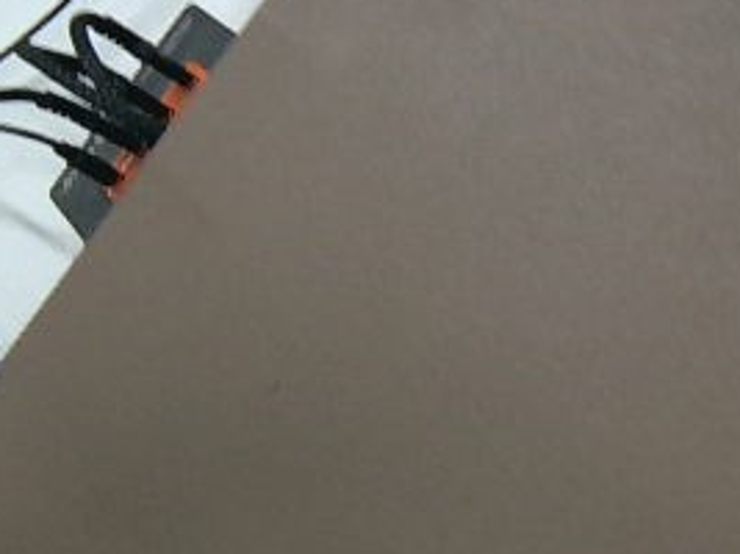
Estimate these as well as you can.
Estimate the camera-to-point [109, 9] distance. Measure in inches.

approximately 21.7 in

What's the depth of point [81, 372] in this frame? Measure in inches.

approximately 14.6 in

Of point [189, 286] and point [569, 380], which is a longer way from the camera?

point [189, 286]

